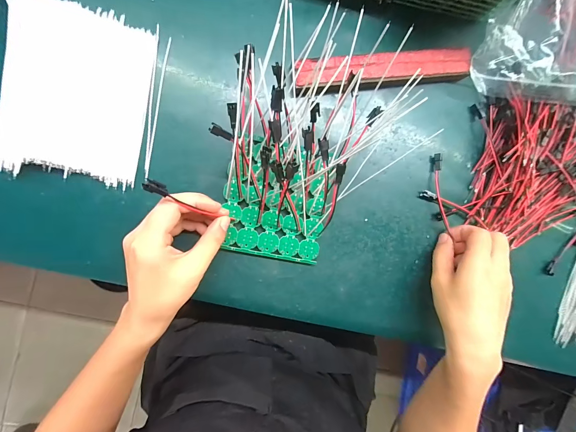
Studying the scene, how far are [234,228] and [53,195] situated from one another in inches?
6.93

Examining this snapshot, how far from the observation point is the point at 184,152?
11.48 inches

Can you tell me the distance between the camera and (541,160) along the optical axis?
0.31m

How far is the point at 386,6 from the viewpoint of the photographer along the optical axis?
0.31m

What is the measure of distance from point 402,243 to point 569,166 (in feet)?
0.67

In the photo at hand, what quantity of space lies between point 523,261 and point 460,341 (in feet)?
0.54

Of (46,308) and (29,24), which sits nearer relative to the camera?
(29,24)

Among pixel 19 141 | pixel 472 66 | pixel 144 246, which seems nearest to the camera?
pixel 144 246

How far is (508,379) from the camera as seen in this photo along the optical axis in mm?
704

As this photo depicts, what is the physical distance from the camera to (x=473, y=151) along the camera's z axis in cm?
33.1

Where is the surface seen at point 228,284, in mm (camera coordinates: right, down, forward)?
(-63, 72, 297)

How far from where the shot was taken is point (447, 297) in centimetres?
27.7

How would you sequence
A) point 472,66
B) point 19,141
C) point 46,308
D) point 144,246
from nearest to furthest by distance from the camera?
point 144,246 < point 19,141 < point 472,66 < point 46,308

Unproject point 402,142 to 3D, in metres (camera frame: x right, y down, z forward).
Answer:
(0.128, -0.083, 0.321)

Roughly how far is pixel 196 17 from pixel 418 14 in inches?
9.58

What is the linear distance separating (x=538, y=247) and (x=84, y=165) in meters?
0.51

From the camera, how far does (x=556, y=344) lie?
35.0cm

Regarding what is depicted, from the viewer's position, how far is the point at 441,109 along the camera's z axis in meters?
0.33

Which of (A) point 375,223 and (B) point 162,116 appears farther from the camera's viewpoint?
(A) point 375,223

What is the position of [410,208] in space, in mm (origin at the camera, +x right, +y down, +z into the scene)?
(139, -8, 326)

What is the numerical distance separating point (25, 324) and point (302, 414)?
1080 mm

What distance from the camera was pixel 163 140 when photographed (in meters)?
0.29

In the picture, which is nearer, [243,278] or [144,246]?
[144,246]
